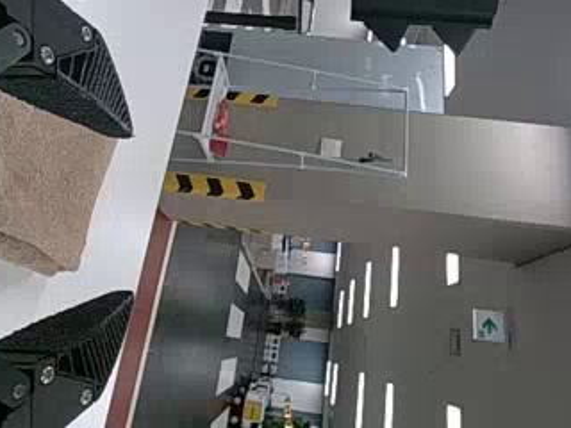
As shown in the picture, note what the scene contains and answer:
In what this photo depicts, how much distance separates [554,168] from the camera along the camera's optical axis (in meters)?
2.358

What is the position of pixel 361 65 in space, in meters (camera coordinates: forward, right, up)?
(2.655, 0.518, 1.022)

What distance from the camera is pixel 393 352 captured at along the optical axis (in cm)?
624.9

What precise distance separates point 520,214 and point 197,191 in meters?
1.913

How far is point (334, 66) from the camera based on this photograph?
2.619 meters

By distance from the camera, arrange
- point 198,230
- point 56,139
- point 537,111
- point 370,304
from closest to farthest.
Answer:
1. point 56,139
2. point 537,111
3. point 198,230
4. point 370,304

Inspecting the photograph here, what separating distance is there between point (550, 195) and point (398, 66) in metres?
1.271

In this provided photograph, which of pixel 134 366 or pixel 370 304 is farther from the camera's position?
pixel 370 304

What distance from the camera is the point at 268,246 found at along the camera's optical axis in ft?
25.081

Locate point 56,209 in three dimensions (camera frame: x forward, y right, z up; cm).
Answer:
(33.2, -20.0, 0.4)

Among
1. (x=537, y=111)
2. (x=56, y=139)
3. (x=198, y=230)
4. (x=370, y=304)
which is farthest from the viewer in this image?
(x=370, y=304)

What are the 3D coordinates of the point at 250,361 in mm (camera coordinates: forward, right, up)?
(9897, -898, -3768)

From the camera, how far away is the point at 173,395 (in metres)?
3.768

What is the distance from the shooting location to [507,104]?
3464 mm

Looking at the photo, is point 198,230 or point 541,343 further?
point 198,230

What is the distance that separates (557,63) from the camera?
2833mm

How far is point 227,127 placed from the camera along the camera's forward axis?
8.102 ft

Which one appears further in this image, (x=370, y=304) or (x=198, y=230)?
(x=370, y=304)

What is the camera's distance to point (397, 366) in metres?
5.932

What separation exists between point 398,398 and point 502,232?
4.150 m

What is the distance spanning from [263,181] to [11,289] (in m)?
2.035

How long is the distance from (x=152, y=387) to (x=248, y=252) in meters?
4.572

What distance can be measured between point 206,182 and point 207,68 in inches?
33.97
